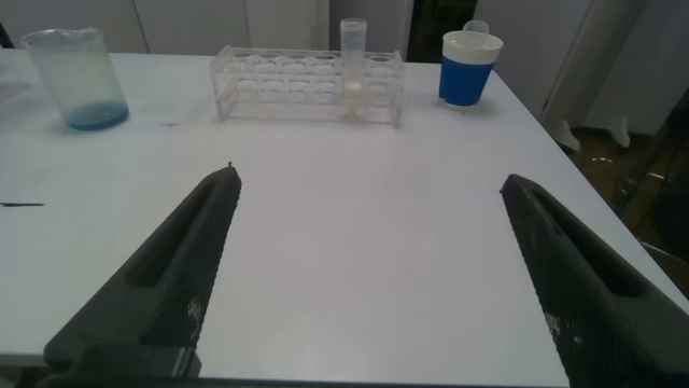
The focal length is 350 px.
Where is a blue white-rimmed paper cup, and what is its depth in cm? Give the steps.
Pixel: (472, 47)
Edge pixels: (443, 59), (486, 78)
Apparent size = sqrt((486 - 443)^2 + (78 - 59)^2) = 47 px
Actual size: about 6.5 cm
Distance from the camera = focal length * actual size / apparent size = 350 * 6.5 / 47 = 48.4 cm
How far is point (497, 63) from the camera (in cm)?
147.0
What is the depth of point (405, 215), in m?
0.331
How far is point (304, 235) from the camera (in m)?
0.307
